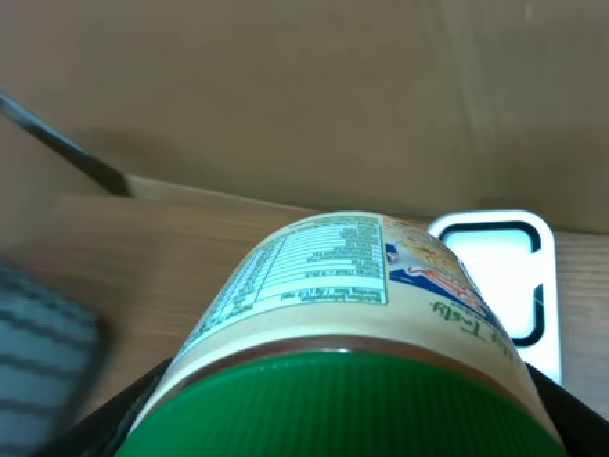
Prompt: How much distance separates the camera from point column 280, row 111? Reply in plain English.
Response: I'd say 37.7 cm.

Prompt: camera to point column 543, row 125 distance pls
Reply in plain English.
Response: It's roughly 27.1 cm from the lens.

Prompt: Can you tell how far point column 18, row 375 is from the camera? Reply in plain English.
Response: It's 45.6 cm away.

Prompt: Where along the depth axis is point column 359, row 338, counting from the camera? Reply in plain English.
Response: I'd estimate 6.3 cm.

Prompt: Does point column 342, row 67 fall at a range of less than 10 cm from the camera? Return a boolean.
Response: False

